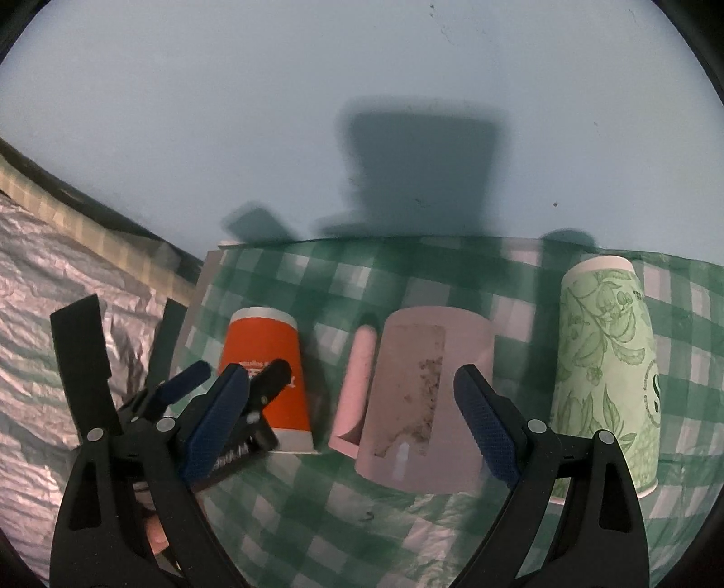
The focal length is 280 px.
[request] distance from the pale blue wall at [362, 113] to the pink mug at [426, 394] (cm)? Just the number.
[reply] 14.6
[request] Guess how far the pink mug at [426, 394] is from the lens. Use cm. Just the number.
[reply] 11.9
[request] In three-dimensional space, how far apart are the spot at pixel [199, 172] and the spot at pixel [288, 411] (cm)? Just the number.
[reply] 21.2
[request] Let me know the depth of the pale blue wall at [362, 113]. Use cm. Just the number.
[reply] 12.8
[request] Please compute the straight-line distance between the spot at pixel [359, 260] and the spot at pixel [204, 136]. Use cm. Just the number.
[reply] 16.7
[request] Depth to the spot at pixel [204, 136], please. Use cm. Just the number.
[reply] 16.1
[request] Give me the depth of the spot at pixel [487, 365]. Use cm. Just the number.
[reply] 12.8
[request] Tell me the distance from the viewpoint to the spot at pixel [199, 172]. Use cm. Just the number.
[reply] 20.7
